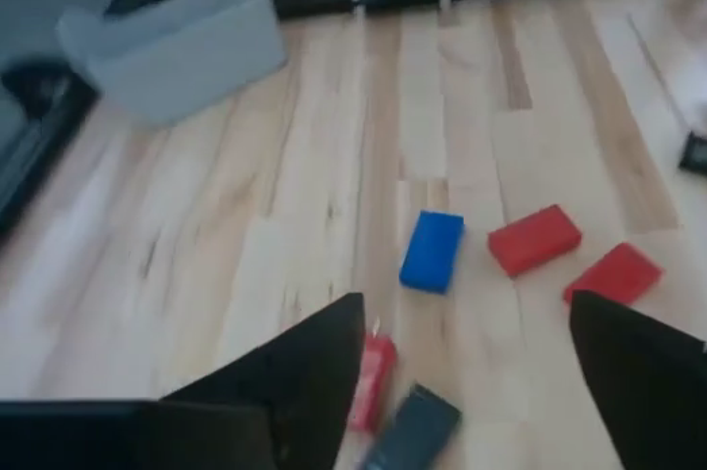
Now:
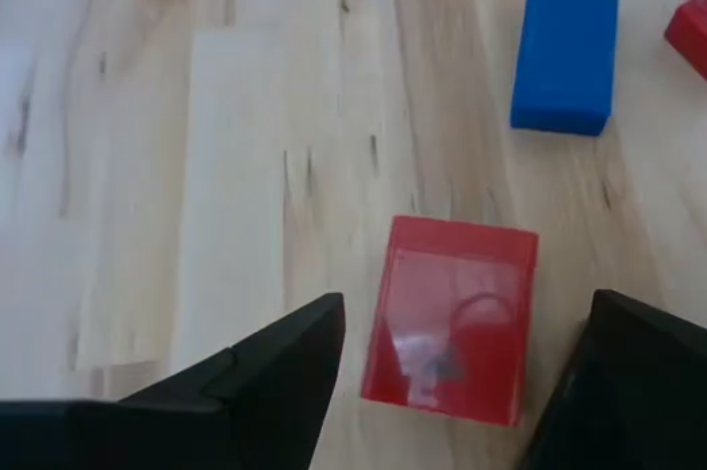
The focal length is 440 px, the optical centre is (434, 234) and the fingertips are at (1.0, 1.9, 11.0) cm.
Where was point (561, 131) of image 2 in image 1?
[428, 292]
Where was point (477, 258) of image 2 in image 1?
[371, 350]
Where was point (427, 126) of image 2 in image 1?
[360, 281]
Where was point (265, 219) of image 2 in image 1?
[269, 322]
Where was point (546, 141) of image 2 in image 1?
[419, 296]
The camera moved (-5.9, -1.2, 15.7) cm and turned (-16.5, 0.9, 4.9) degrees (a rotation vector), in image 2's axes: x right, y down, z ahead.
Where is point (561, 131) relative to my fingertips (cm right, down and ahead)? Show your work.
In image 1: (428, 292)
Lens distortion: small
With the camera's turn undone = (428, 292) rotated by (16.5, -0.9, -4.9) degrees = (421, 165)
Shift in x = 421 - 561 = -140 px
Pixels from centre = 421 - 434 = -13 px
Depth = (focal length × move right - pixels from centre × move ahead) / shift = (440 × (-5.9) - (-13) × 15.7) / (-140) = (-2596 - (-204.1)) / (-140) = -2391.9 / (-140) = 17.1 cm
Right of the camera = (x - centre x) × depth / focal length = (561 - 434) × 17.1 / 440 = 4.9 cm
Down from the camera = (y - centre y) × depth / focal length = (131 - 234) × 17.1 / 440 = -4.0 cm
Offset = (right, down, depth) - fingertips = (4.9, -4.0, 17.1) - (1.0, 1.9, 11.0) = (3.9, -5.9, 6.1) cm
Between the fingers? no
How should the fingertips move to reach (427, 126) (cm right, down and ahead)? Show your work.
In image 1: (360, 281)
Lens distortion: small
With the camera's turn undone = (360, 281) rotated by (16.5, -0.9, -4.9) degrees = (351, 160)
Shift in x = 351 - 427 = -76 px
Pixels from centre = 351 - 434 = -83 px
Depth = (focal length × move right - pixels from centre × move ahead) / shift = (440 × (-5.9) - (-83) × 15.7) / (-76) = (-2596 - (-1303.1)) / (-76) = -1292.9 / (-76) = 17.0 cm
Right of the camera = (x - centre x) × depth / focal length = (427 - 434) × 17.0 / 440 = -0.3 cm
Down from the camera = (y - centre y) × depth / focal length = (126 - 234) × 17.0 / 440 = -4.2 cm
Offset = (right, down, depth) - fingertips = (-0.3, -4.2, 17.0) - (1.0, 1.9, 11.0) = (-1.3, -6.1, 6.0) cm
Between the fingers? no
